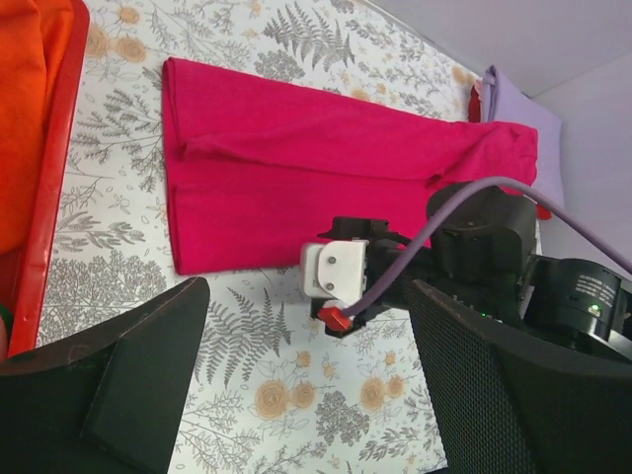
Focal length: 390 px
i need the depth for pixel (x=631, y=239)
I need it in mm. Answer: 722
40 mm: is pixel (x=70, y=410) farther than that from the camera? Answer yes or no. Answer: yes
How far away does pixel (x=47, y=141) sit from the point where this was shot? I need it in mm. Answer: 272
Please tell me the depth of pixel (x=222, y=388) as seen from the camera. I need it in mm. Answer: 388
What's the distance between pixel (x=222, y=388) and pixel (x=631, y=239)? I need it in mm. Answer: 787
From the camera's point of view, is pixel (x=576, y=77) more than 400 mm away? Answer yes or no. Answer: yes
Need depth of pixel (x=509, y=35) from the camera. I need it in mm. Answer: 730
